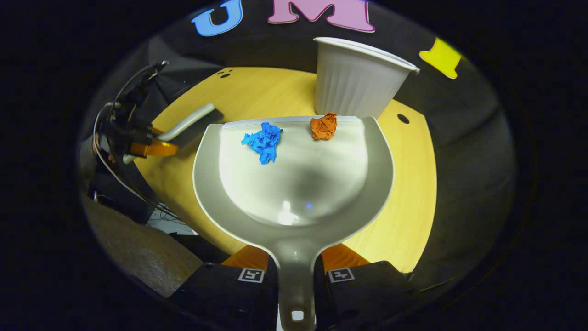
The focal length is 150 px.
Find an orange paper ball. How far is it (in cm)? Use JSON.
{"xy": [324, 126], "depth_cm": 15.4}
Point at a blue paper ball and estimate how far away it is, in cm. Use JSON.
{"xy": [262, 140], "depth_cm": 15.9}
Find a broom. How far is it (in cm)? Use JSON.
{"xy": [190, 124], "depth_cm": 16.4}
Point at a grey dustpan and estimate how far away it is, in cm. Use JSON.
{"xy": [294, 184], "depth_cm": 15.0}
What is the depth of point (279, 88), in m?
0.30
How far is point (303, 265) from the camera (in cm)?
7.9
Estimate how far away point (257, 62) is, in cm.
38.4
